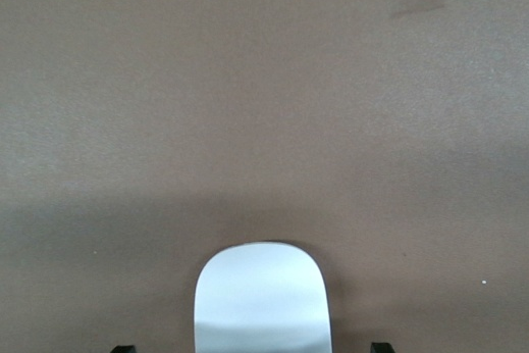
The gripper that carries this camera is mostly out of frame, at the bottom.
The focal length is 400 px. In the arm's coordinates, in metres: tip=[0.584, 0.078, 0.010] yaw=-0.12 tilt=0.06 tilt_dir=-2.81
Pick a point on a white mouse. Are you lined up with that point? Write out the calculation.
White mouse: at (264, 346)
Spot straight below the gripper: (257, 344)
Gap right in the picture ≈ 0.002 m
Gap up in the picture ≈ -0.001 m
Picture right, in the arm's axes = (cos(yaw), sin(yaw)) = (cos(-0.12), sin(-0.12)) = (0.993, -0.120)
Picture up, in the arm's axes = (-sin(yaw), cos(yaw)) = (0.120, 0.993)
Move = gap right × picture right + gap up × picture up = 0.002 × (0.993, -0.120) + (-0.001) × (0.120, 0.993) = (0.002, -0.001) m
New position = tip + move = (0.584, 0.078) + (0.002, -0.001) = (0.586, 0.077) m
Distance to move = √(0.002² + (-0.001)²) = 0.002 m
Lined up (within 0.02 m)? 0.002 < 0.02, so yes
